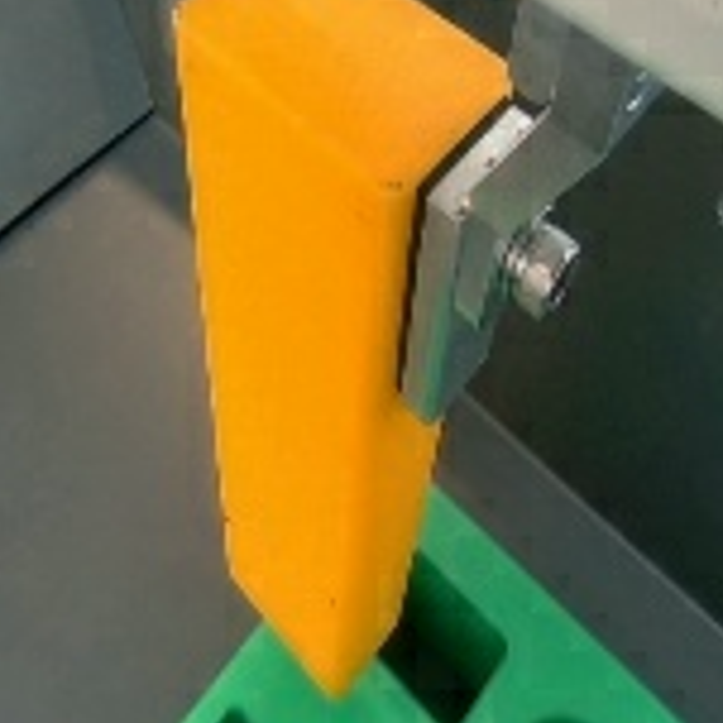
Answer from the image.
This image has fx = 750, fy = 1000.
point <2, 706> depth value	11.6in
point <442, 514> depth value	11.5in
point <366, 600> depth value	7.3in
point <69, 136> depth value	17.3in
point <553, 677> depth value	10.3in
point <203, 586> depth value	12.7in
